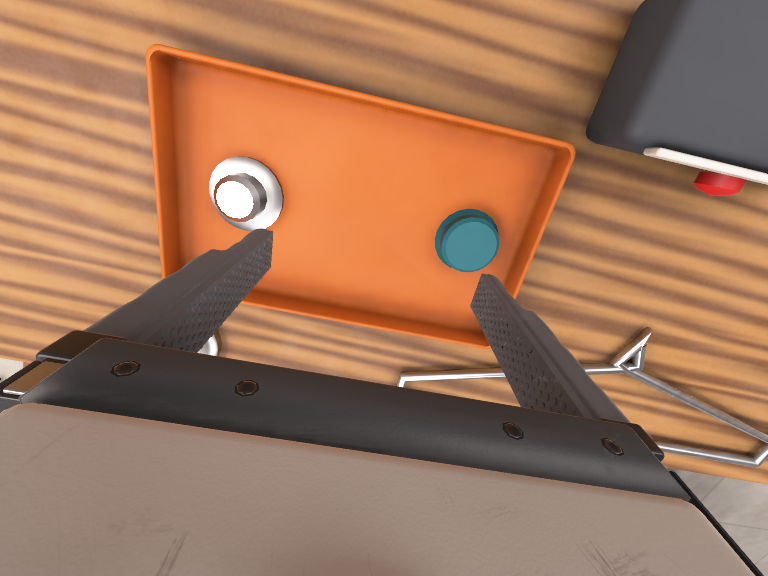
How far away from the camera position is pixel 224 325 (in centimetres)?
33.5

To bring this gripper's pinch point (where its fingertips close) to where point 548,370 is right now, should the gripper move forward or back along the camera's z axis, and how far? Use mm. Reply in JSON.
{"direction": "back", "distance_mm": 85}

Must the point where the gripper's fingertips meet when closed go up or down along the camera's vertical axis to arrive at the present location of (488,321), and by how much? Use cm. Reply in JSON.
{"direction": "down", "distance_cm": 3.0}

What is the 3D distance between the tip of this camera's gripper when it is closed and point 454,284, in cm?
12.4

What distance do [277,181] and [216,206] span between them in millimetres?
57

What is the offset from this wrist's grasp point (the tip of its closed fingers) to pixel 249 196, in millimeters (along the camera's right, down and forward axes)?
(-98, -58, 45)

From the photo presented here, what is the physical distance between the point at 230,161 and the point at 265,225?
5.5cm

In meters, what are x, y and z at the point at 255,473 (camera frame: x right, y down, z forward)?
(-0.020, 0.029, 0.053)

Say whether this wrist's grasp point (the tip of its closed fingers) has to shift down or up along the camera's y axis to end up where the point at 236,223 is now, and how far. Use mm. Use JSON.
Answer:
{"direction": "up", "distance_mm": 44}

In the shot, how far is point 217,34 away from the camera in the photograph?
0.235 metres

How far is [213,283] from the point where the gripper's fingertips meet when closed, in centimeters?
10.1

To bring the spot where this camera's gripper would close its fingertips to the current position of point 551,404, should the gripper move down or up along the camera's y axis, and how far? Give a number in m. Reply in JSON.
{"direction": "down", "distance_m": 0.052}

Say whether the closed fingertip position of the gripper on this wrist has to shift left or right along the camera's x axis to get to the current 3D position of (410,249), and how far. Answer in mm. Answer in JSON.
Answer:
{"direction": "right", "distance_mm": 28}

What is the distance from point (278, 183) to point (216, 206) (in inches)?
2.25

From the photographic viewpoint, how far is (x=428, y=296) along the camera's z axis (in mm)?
315

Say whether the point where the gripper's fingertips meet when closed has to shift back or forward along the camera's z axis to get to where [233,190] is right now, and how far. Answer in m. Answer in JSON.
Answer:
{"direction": "forward", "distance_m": 0.043}

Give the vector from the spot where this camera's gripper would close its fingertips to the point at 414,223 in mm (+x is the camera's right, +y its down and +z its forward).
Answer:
(31, -44, 78)

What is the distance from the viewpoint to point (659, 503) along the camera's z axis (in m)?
0.064

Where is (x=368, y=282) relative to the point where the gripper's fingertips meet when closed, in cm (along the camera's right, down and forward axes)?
(-1.0, 0.6, 10.2)

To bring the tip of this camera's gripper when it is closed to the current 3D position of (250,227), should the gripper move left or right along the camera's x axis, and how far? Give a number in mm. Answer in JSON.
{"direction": "left", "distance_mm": 109}
